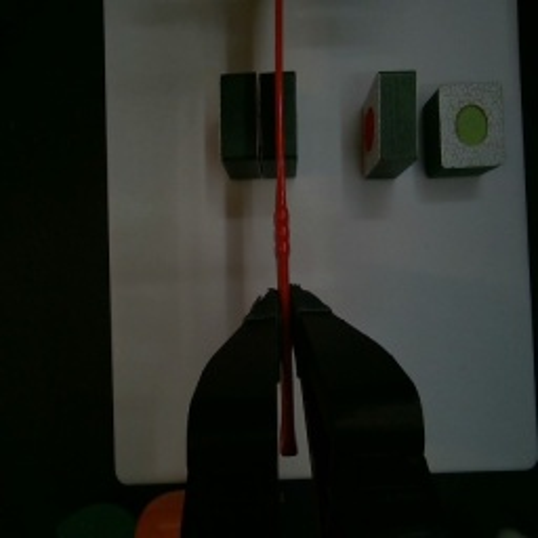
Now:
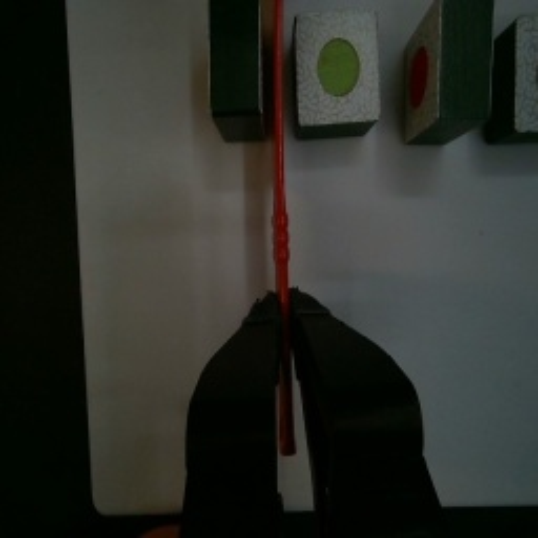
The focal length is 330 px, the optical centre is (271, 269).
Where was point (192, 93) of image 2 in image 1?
[202, 143]
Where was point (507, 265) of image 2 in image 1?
[449, 270]
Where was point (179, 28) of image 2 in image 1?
[193, 96]
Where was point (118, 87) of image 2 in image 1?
[146, 139]
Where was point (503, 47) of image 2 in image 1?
[429, 107]
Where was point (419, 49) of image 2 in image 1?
[369, 109]
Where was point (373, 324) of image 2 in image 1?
[345, 319]
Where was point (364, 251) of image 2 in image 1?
[336, 261]
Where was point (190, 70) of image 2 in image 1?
[201, 126]
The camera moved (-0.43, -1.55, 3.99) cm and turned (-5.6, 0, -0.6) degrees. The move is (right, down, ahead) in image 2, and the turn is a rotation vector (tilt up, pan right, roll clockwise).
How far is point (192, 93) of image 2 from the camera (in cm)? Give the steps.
Same point in image 1: (202, 143)
Lens distortion: small, but non-square pixels can throw off triangulation
Depth by eye ≈ 14.3 cm
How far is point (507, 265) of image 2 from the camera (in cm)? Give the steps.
Same point in image 1: (449, 270)
Lens distortion: small
Without the rotation = (449, 270) rotated by (5.6, 0, 0.6) degrees = (450, 240)
Disparity in x = 450 - 507 = -57 px
Pixels from centre = 450 - 271 = 179 px
Depth = (focal length * move right - pixels from centre * move ahead) / disparity = (330 * (-0.43) - 179 * 3.99) / (-57) = (-141.9 - 714.21) / (-57) = -856.11 / (-57) = 15.0 cm
